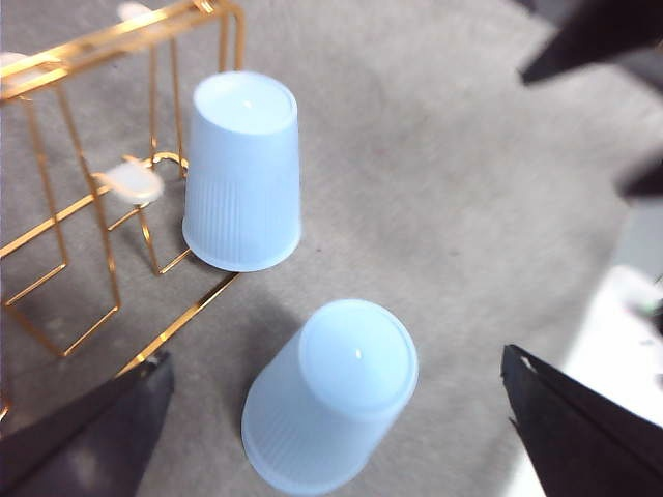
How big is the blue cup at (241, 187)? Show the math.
True span ≈ 12.6 cm
Edges: (241, 71), (241, 270)
Span in the image = 270 - 71 = 199 px
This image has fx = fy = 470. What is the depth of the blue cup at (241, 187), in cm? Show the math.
Distance from the camera = focal length · true span / span in the image = 470 · 12.6 / 199 = 29.8 cm
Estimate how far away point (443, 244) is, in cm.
44.4
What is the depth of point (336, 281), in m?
0.391
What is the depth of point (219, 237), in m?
0.302
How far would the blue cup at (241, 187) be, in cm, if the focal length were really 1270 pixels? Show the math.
Distance from the camera = focal length · true span / span in the image = 1270 · 12.6 / 199 = 80.4 cm
